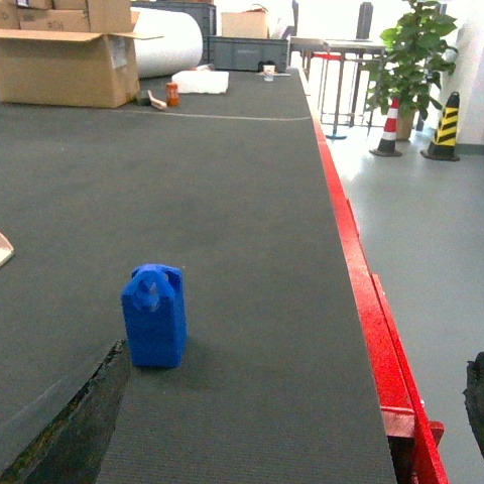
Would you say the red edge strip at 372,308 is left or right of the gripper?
right
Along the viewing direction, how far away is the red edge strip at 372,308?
47.8 centimeters
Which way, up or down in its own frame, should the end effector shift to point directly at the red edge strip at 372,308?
down
